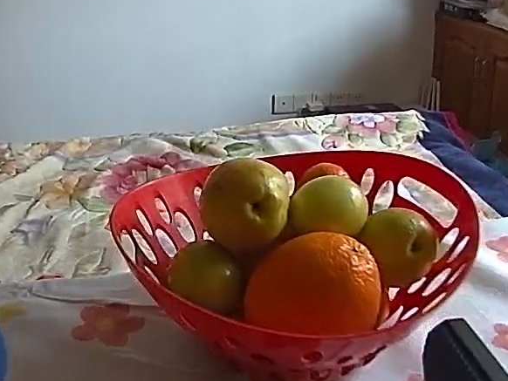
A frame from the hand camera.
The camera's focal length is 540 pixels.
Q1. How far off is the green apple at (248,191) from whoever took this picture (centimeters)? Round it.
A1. Estimated at 32 cm.

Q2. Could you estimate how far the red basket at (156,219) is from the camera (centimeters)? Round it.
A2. 39 cm from the camera.

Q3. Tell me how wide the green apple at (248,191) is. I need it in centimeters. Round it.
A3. 5 cm

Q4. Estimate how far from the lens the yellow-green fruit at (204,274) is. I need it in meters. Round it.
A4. Depth: 0.33 m.

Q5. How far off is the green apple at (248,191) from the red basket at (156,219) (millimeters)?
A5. Approximately 99 mm.

